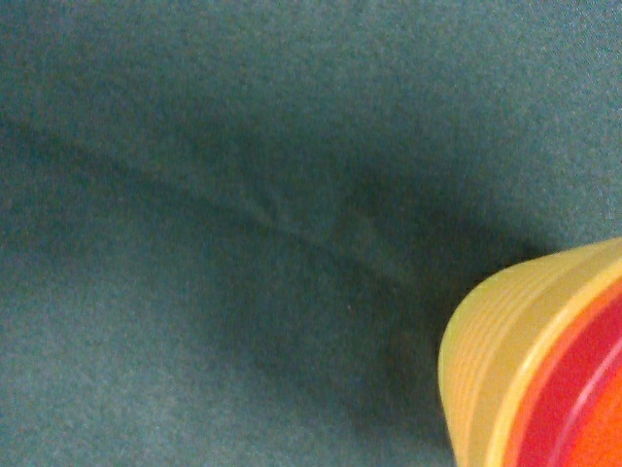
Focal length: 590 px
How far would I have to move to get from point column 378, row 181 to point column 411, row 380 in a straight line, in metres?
0.055 metres.
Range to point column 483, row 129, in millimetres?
160 millimetres.
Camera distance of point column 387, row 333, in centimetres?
16.0 centimetres.
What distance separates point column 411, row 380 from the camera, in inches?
6.3 inches.
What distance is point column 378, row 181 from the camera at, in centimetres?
16.0 centimetres.
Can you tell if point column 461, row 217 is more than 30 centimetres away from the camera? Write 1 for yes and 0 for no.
0
